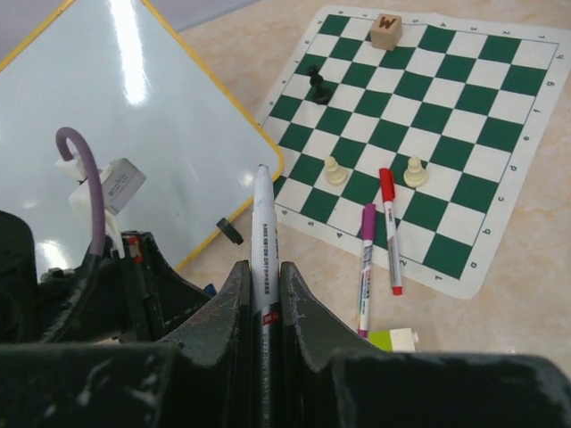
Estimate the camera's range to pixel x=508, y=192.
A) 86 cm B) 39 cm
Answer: B
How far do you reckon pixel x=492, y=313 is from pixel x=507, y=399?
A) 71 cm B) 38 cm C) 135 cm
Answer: B
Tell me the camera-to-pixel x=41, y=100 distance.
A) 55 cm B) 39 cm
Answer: B
